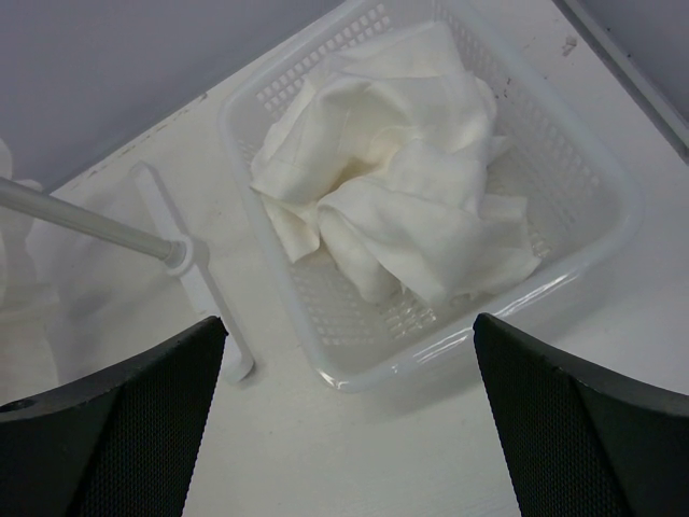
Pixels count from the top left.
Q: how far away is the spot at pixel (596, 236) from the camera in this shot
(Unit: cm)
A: 29.0 cm
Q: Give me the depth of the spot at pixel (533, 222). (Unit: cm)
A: 39.2 cm
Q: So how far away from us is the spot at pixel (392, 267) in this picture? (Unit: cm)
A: 33.1 cm
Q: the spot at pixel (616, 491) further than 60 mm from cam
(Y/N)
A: Y
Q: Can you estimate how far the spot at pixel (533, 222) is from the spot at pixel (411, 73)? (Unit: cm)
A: 17.4 cm
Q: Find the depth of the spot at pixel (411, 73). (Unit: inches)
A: 13.4 in
